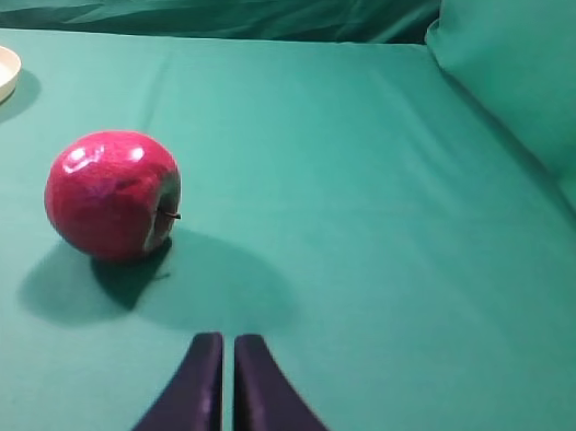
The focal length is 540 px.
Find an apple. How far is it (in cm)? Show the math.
Position in the image: (112, 195)
Edge pixels: (45, 195), (180, 195)
Size in pixels = 180 - 45 = 135 px
Physical size: about 7.9 cm
Depth = focal length * physical size / size in pixels = 540 * 7.9 / 135 = 31.6 cm
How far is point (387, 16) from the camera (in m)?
0.67
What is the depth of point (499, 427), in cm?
25.7
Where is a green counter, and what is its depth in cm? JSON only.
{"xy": [368, 242], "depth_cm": 36.4}
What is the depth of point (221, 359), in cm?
10.9
